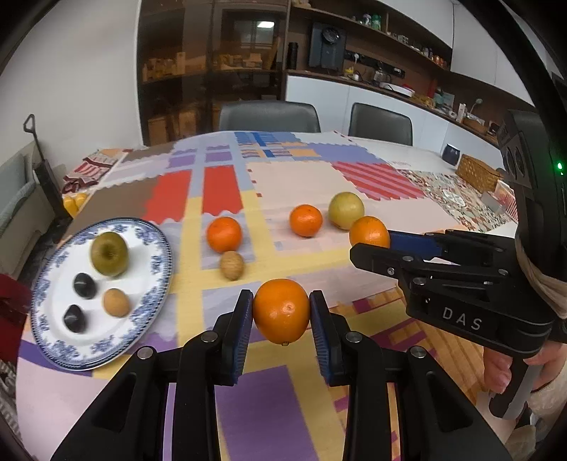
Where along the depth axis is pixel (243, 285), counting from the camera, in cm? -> 21 centimetres
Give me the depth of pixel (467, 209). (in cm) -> 41 centimetres
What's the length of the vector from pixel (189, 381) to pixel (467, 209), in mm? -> 633 millimetres
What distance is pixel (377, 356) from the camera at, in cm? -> 6 centimetres
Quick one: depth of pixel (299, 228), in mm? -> 256 millimetres
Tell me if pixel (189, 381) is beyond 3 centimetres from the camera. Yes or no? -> yes
